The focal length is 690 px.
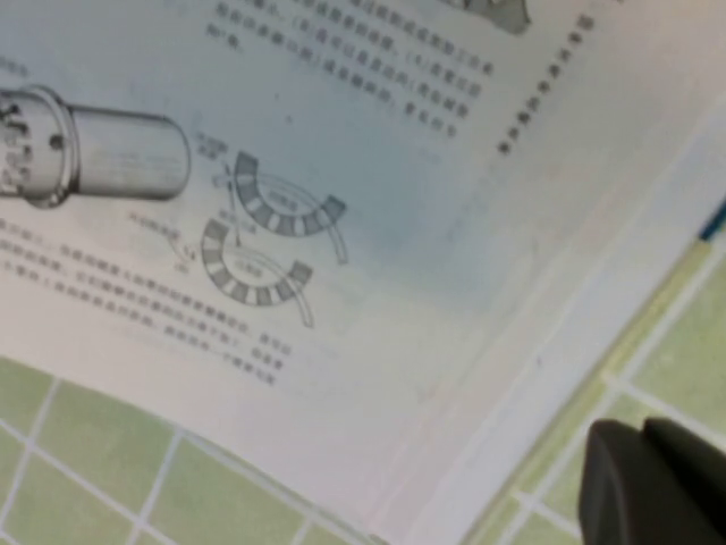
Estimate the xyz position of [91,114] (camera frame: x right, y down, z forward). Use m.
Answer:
(-0.061, -0.039, 0.157)

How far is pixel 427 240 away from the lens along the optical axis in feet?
0.528

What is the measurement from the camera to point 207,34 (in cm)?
14.9

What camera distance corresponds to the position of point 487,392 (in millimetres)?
169

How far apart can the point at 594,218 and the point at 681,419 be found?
0.163 ft

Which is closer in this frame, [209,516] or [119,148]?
[119,148]

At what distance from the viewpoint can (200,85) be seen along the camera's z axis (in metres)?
0.154

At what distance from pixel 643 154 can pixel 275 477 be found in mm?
123

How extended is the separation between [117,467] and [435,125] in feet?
0.464

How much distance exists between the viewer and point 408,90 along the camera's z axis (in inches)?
5.91

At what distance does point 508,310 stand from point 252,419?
0.242ft

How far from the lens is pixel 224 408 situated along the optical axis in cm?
18.4

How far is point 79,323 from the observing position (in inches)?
7.02

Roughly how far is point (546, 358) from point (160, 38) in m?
0.113

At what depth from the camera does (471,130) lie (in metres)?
0.151

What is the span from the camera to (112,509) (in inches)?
8.49

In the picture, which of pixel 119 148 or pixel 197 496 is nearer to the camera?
pixel 119 148

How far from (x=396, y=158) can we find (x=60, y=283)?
9.0 cm

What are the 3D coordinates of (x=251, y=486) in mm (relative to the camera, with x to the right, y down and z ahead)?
(-31, 57, 197)

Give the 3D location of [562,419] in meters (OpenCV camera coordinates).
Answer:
(0.048, 0.032, 0.166)
